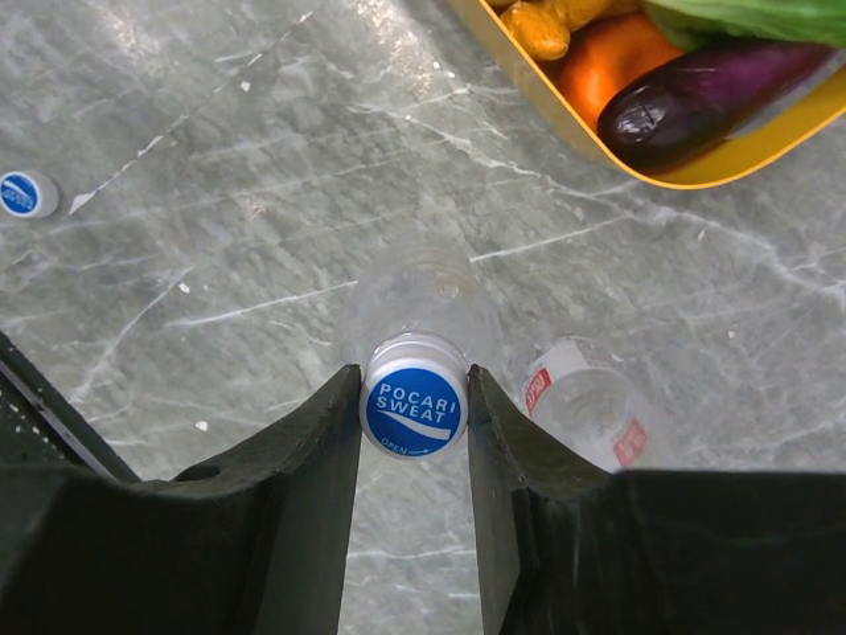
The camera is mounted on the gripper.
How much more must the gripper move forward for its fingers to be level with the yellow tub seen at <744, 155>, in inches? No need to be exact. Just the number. 5
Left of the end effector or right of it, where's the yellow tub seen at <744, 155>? right
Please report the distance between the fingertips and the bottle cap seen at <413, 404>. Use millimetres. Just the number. 21
